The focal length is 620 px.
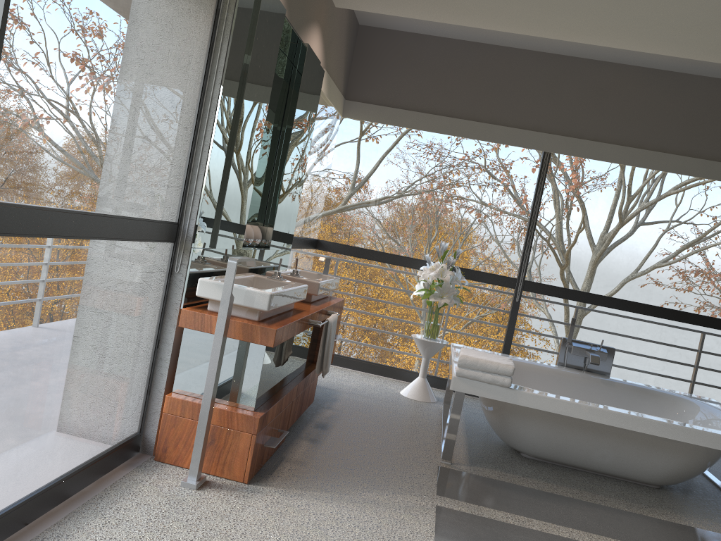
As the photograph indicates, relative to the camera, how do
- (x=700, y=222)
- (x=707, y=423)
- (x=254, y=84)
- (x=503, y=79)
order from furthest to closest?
(x=700, y=222), (x=503, y=79), (x=707, y=423), (x=254, y=84)

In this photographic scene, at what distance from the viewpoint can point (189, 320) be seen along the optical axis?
110 inches

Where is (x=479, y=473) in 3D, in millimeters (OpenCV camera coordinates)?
(673, 1177, 3521)

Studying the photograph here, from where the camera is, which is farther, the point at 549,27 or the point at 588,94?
the point at 588,94

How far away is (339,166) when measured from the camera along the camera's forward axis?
7.96 meters

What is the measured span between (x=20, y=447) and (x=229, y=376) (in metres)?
2.85

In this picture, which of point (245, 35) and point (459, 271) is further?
point (459, 271)

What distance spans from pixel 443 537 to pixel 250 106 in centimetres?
221

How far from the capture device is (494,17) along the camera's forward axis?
4176 millimetres

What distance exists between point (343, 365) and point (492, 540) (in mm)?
2985

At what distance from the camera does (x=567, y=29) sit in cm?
414

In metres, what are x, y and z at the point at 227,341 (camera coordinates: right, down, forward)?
(-0.61, 0.35, 2.85)

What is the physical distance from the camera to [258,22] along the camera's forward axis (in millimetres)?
3031

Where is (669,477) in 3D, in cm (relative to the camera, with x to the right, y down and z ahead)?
(185, 127, 374)

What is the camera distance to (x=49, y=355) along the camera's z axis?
17.7ft

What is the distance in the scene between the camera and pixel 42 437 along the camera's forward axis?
15.7 ft

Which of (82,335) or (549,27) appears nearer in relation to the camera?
(549,27)

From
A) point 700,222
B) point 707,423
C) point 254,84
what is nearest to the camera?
point 254,84

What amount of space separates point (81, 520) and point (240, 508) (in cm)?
60

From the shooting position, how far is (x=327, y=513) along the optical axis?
2.65 m

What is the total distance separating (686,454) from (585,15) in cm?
269

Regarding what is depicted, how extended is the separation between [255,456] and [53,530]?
0.91m

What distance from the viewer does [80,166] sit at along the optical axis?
450 inches
